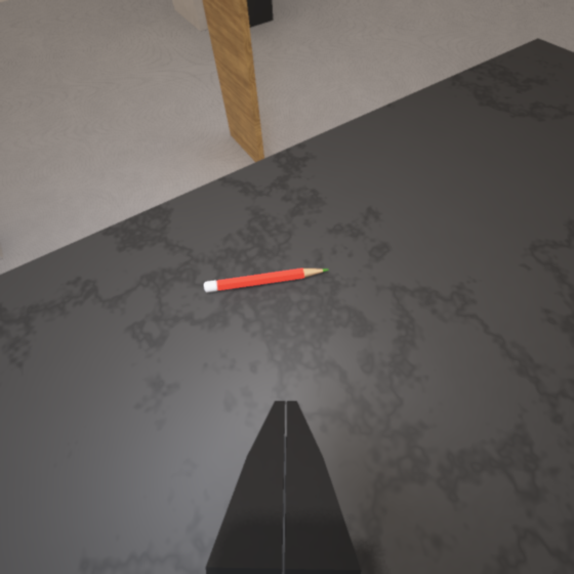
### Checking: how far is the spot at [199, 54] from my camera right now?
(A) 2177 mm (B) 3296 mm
A

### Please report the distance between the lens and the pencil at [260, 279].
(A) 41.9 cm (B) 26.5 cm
B

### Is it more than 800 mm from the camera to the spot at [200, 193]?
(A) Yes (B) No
B

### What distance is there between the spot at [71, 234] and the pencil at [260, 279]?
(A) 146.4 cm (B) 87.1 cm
A

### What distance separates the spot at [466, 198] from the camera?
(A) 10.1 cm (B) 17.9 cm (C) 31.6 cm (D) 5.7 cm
C

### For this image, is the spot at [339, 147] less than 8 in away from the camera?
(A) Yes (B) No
B

